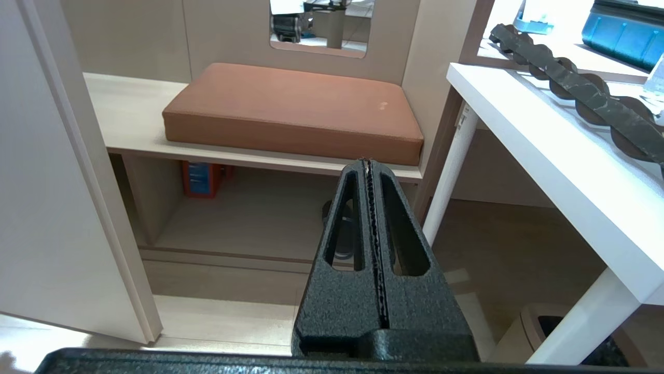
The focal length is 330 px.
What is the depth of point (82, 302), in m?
0.786
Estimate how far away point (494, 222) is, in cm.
142.6
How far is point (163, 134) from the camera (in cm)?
90.6
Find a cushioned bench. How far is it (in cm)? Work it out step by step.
Pixel: (292, 109)
Endpoints: (173, 99), (418, 124)
Span in the image = √((418 - 173)² + (124 - 99)²) = 246 px
True span ≈ 66.8 cm
Depth = focal length × true span / span in the image = 330 × 66.8 / 246 = 89.6 cm
